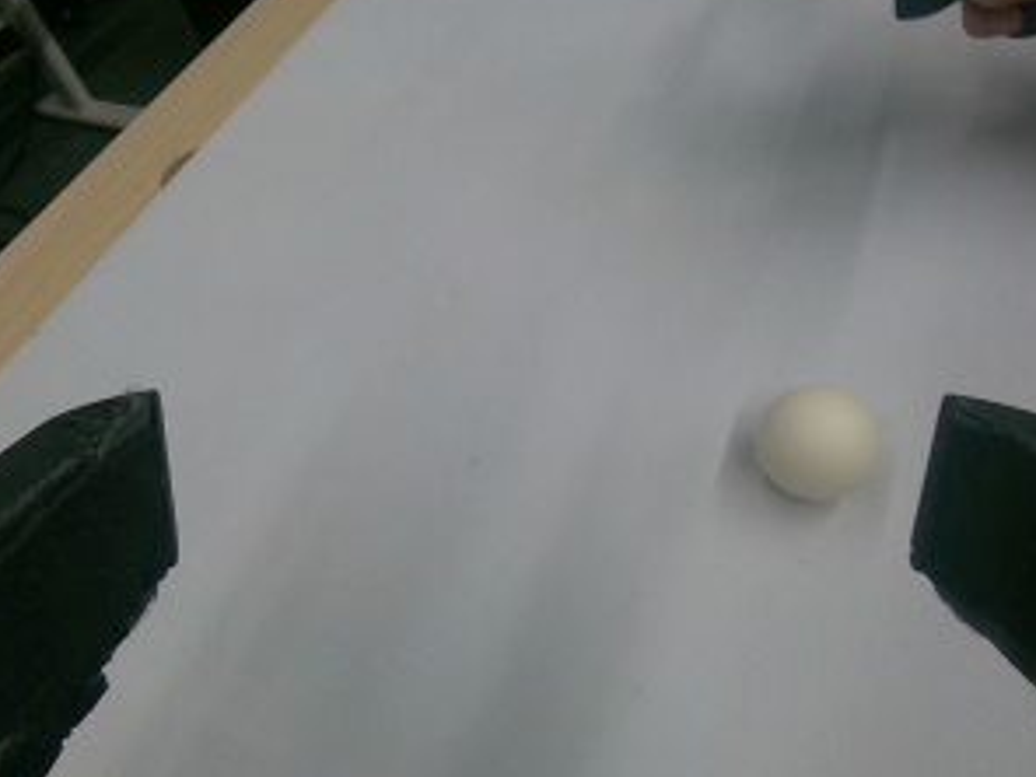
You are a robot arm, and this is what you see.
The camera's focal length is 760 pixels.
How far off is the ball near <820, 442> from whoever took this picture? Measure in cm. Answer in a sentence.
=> In this image, the depth of the ball near <820, 442> is roughly 25.5 cm.
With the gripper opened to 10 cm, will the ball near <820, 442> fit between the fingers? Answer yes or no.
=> yes
